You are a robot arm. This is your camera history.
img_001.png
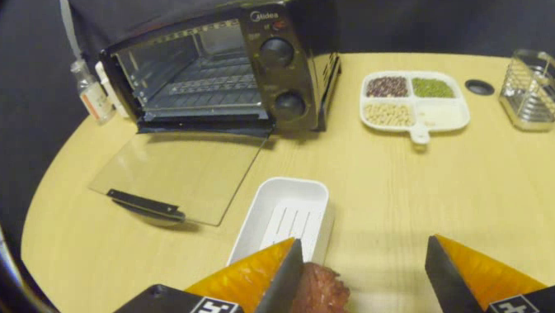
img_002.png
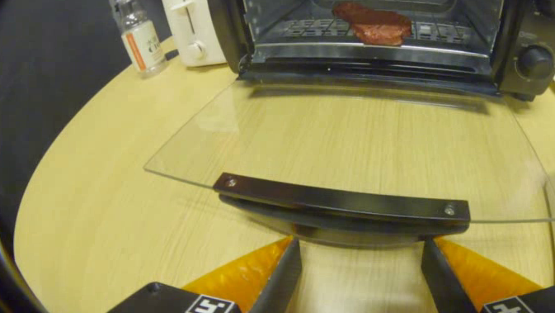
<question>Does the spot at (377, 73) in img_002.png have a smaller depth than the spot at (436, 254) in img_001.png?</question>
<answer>no</answer>
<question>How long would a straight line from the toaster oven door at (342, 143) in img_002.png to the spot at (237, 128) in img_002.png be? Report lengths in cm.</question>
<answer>approx. 10.8 cm</answer>
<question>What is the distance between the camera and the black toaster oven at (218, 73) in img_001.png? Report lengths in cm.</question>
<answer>approx. 48.9 cm</answer>
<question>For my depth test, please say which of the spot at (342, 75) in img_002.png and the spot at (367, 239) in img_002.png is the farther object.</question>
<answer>the spot at (342, 75) in img_002.png</answer>
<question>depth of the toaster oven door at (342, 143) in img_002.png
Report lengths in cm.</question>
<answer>approx. 21.4 cm</answer>
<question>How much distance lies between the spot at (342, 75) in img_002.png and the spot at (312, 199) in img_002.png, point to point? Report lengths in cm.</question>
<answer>approx. 16.3 cm</answer>
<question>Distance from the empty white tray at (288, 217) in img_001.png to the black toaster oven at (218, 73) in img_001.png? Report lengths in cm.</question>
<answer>approx. 36.1 cm</answer>
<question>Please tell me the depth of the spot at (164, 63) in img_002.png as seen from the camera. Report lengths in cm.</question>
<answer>approx. 43.8 cm</answer>
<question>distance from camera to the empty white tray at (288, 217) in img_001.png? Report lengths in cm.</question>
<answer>approx. 26.3 cm</answer>
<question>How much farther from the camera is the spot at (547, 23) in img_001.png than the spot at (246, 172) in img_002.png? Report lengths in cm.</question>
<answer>9.3 cm</answer>
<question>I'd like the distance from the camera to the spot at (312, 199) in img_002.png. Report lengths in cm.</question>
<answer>approx. 13.0 cm</answer>
